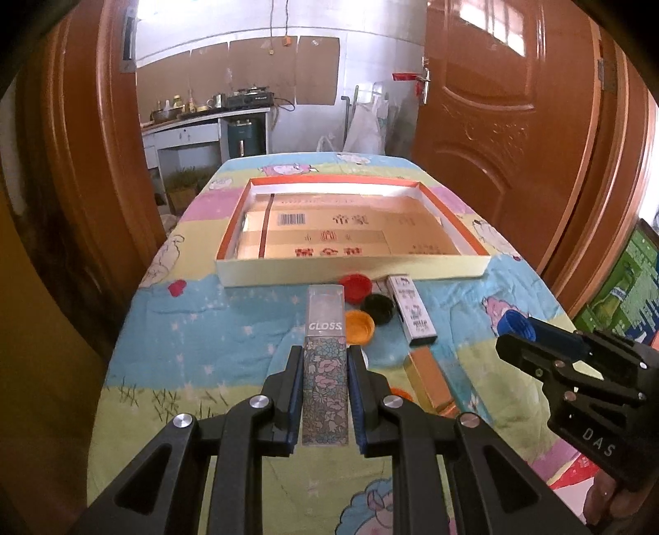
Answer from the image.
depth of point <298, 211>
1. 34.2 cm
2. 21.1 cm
1
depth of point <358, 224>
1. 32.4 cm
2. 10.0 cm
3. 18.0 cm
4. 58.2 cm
1
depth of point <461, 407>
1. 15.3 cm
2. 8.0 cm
1
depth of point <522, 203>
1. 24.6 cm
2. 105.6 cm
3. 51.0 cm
3
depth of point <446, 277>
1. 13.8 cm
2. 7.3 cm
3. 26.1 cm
3
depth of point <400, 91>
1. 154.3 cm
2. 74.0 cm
1
